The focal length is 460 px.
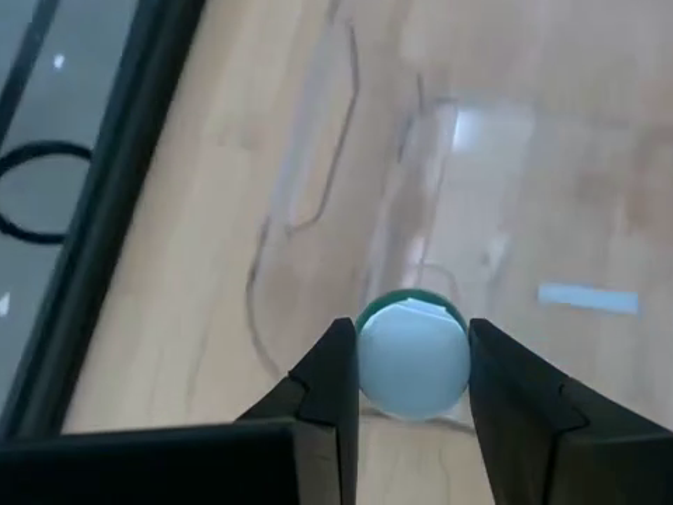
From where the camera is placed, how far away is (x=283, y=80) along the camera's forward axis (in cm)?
26.0

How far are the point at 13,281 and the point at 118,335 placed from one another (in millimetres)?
1116

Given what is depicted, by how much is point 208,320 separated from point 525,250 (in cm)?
16.3

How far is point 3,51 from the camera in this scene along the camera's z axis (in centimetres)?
143.7

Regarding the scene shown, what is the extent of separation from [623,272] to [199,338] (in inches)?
8.26

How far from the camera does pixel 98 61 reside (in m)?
1.34

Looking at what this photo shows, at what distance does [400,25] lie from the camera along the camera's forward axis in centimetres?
25.2

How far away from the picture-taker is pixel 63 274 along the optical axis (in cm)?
24.6

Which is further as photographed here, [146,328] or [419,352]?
[146,328]

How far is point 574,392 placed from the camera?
0.220ft

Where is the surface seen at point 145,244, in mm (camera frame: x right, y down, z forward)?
(-103, -4, 255)

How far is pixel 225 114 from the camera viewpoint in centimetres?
26.3

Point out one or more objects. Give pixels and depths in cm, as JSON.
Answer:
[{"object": "white cap", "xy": [410, 357], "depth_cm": 9.2}]

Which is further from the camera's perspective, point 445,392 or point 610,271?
point 610,271

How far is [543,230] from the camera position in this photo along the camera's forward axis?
213 millimetres

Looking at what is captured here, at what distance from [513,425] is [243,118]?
23.0cm

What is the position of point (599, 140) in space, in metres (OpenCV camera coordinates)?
(0.131, -0.056, 0.216)

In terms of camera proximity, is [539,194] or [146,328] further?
[146,328]
